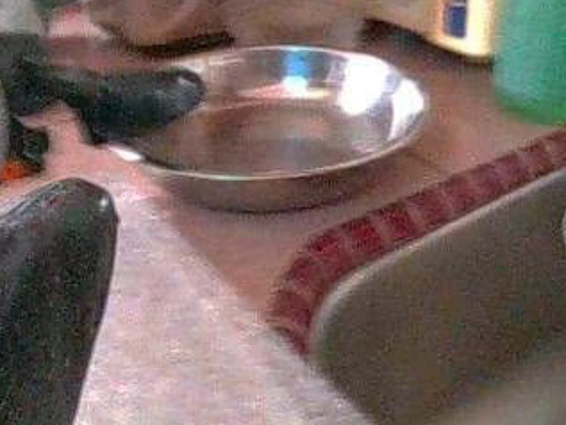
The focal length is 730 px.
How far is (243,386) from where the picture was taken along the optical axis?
20.9 cm

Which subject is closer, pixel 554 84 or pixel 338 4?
pixel 554 84

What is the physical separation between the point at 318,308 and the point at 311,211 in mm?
52

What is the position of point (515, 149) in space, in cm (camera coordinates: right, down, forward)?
(11.8, -3.2, 36.4)

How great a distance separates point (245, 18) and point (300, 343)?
0.278 meters

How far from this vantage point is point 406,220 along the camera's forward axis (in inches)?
12.60

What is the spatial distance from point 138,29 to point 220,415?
0.341m

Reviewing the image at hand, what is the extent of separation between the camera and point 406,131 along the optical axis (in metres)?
0.319

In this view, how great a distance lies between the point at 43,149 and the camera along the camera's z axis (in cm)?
31.9

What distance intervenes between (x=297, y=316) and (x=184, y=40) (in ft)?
0.915

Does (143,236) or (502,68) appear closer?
(143,236)

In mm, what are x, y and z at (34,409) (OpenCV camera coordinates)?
(-25, 19, 72)

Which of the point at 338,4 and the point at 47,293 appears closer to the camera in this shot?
the point at 47,293

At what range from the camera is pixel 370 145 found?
1.162 feet

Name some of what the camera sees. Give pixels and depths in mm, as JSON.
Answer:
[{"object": "bowl", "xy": [286, 120], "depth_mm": 389}]

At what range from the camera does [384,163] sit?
31.8cm

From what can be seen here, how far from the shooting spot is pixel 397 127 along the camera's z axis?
0.336 m

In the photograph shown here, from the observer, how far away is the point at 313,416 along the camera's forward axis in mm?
198
